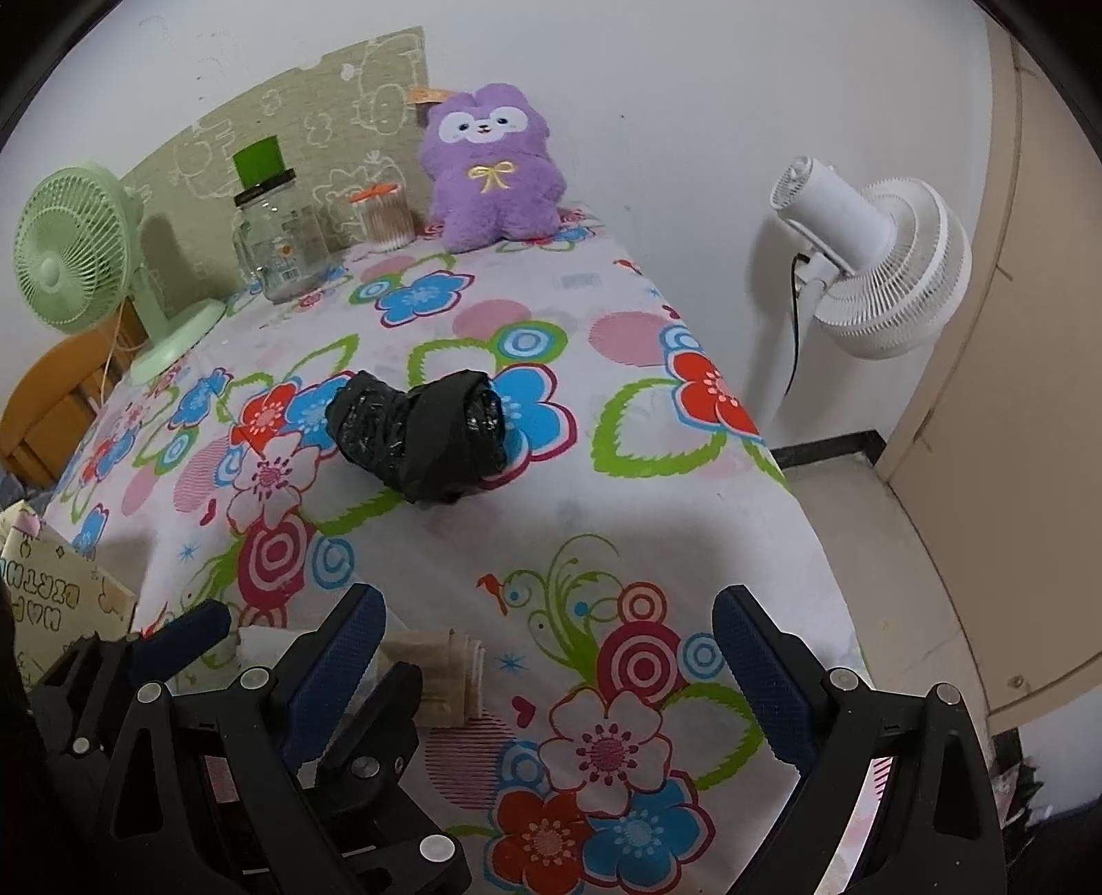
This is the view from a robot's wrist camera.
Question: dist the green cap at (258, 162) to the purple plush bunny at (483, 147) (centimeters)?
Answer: 23.3 cm

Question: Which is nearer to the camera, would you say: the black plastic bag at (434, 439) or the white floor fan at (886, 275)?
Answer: The black plastic bag

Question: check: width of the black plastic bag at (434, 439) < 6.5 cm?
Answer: Yes

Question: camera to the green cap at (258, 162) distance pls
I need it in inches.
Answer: 10.3 in

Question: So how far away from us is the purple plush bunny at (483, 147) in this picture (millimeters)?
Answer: 320 mm

